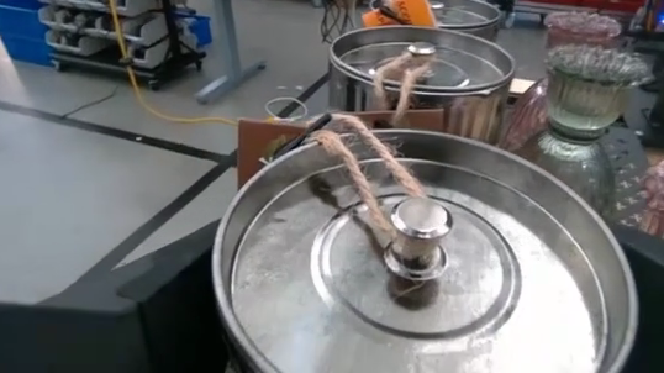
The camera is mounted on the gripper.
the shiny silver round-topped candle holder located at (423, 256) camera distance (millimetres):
80
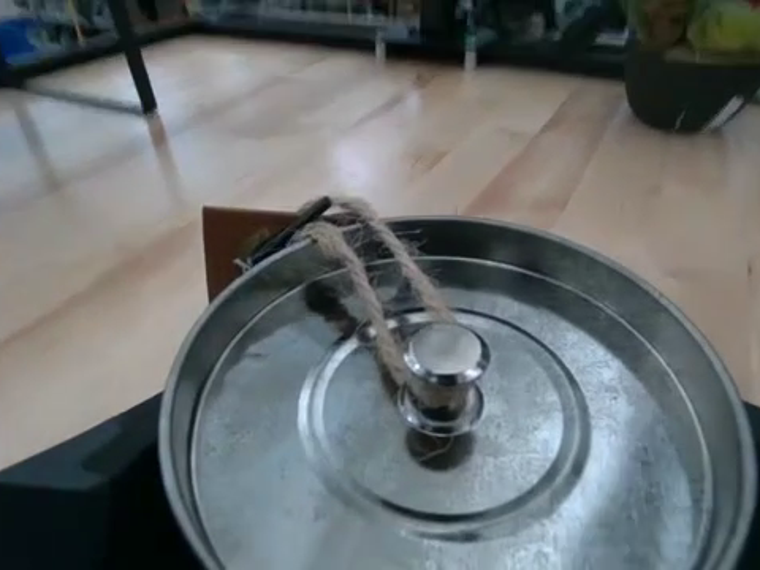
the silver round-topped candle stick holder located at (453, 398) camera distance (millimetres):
85
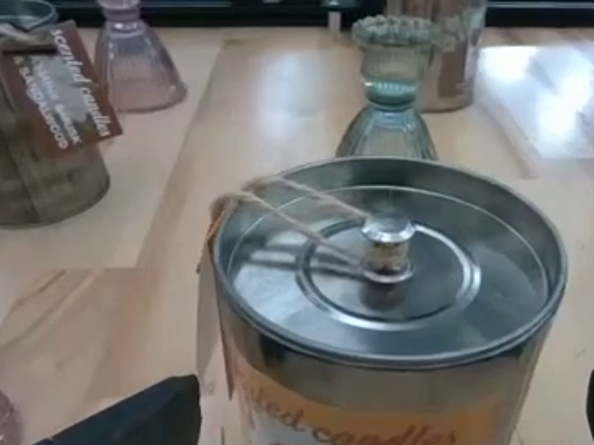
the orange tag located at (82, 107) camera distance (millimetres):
243
